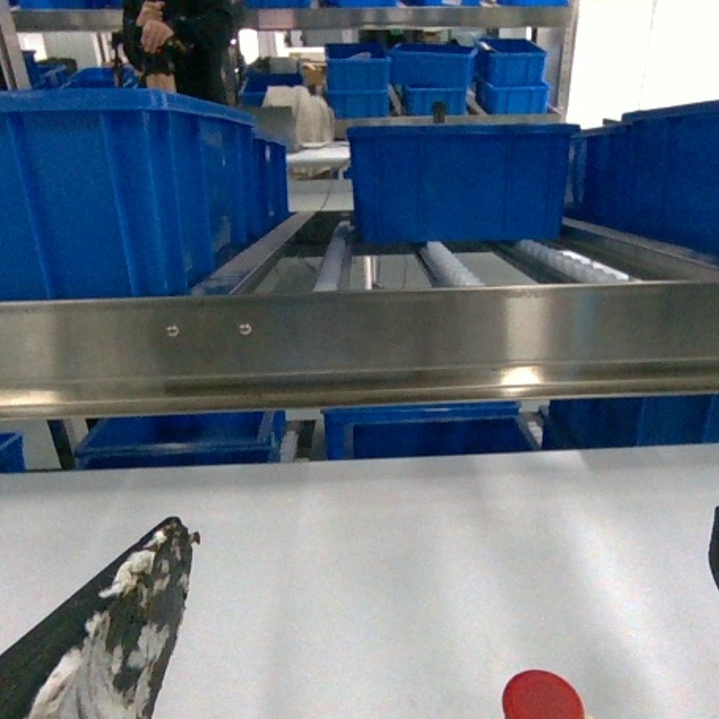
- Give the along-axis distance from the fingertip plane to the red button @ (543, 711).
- 3.9 inches ahead.
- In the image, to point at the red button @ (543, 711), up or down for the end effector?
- Down.
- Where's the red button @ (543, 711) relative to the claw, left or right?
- I'm going with right.
